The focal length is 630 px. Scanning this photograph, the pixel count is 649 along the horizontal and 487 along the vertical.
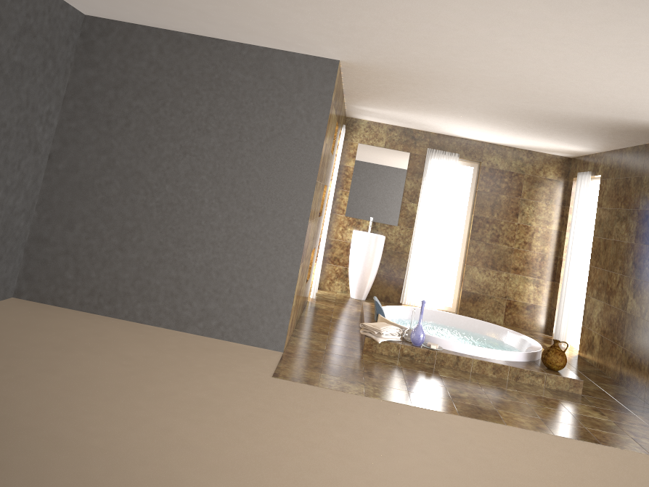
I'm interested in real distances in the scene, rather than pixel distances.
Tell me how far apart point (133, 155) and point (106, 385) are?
2.16m

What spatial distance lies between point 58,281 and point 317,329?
97.1 inches

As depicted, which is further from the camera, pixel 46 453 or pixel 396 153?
pixel 396 153

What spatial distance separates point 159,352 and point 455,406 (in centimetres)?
219

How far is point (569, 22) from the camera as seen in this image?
10.6ft

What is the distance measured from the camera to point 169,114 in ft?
17.7

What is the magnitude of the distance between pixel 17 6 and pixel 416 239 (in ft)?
20.3

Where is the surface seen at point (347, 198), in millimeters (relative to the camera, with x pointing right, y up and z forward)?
(333, 654, 9198)

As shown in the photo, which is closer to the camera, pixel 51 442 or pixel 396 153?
pixel 51 442

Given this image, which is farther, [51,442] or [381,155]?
[381,155]

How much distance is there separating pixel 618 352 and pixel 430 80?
360 cm

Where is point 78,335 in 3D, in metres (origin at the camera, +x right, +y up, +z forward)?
(-1.78, -0.64, 4.88)

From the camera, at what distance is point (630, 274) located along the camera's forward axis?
6.75 m

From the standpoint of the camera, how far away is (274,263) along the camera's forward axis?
545 centimetres

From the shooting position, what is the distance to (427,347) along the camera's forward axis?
6065mm

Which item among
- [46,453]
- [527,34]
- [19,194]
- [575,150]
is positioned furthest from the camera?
[575,150]

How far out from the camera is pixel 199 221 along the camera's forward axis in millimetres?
5460

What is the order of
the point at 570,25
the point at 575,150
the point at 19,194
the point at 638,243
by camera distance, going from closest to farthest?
the point at 570,25, the point at 19,194, the point at 638,243, the point at 575,150

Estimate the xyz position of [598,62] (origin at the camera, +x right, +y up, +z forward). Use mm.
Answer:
(1789, 1155, 3897)

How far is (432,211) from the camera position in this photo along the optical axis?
9.12 meters

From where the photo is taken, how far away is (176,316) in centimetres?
553

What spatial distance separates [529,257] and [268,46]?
5489 mm

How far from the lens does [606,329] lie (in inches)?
285
